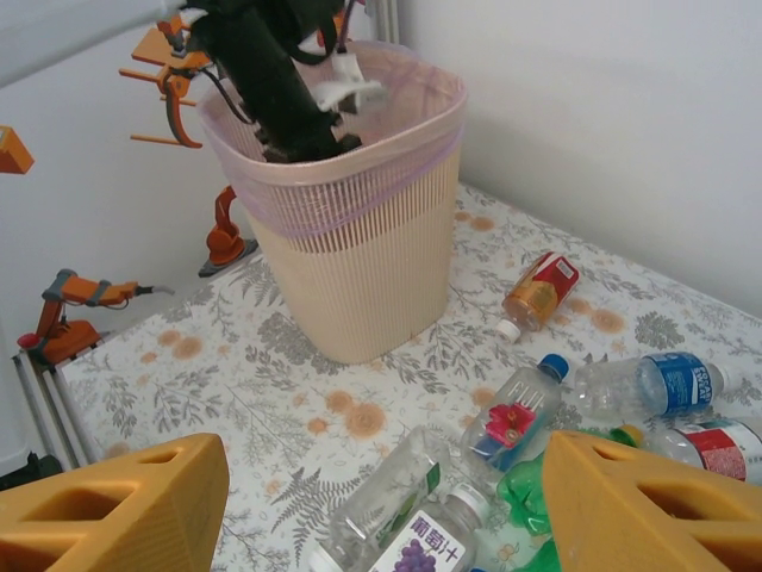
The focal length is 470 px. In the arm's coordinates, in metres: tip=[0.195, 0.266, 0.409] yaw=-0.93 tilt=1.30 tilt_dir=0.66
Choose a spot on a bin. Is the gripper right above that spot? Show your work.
Bin: pixel (358, 274)
Going straight down, the gripper lands: below the picture
Error right in the picture ≈ -0.046 m
Error up in the picture ≈ 0.323 m
Picture right, in the arm's axes = (cos(yaw), sin(yaw)) = (cos(-0.93), sin(-0.93)) = (0.598, -0.802)
Picture up, in the arm's axes = (-sin(yaw), cos(yaw)) = (0.802, 0.598)
Move = error right · picture right + error up · picture up = -0.046 · (0.598, -0.802) + 0.323 · (0.802, 0.598) = (0.232, 0.230) m
New position = tip + move = (0.195, 0.266) + (0.232, 0.230) = (0.427, 0.496) m
Length of the move = √(0.232² + 0.230²) = 0.327 m
Lined up (within 0.02 m)? 0.327 ≥ 0.02, so no
